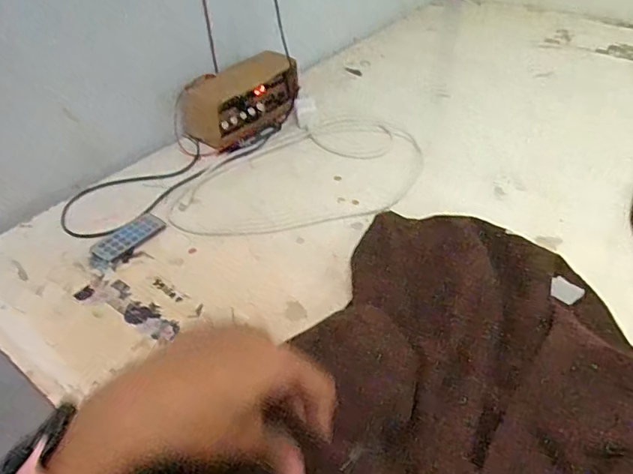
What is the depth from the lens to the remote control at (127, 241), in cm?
62.2
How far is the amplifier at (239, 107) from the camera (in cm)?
79.0
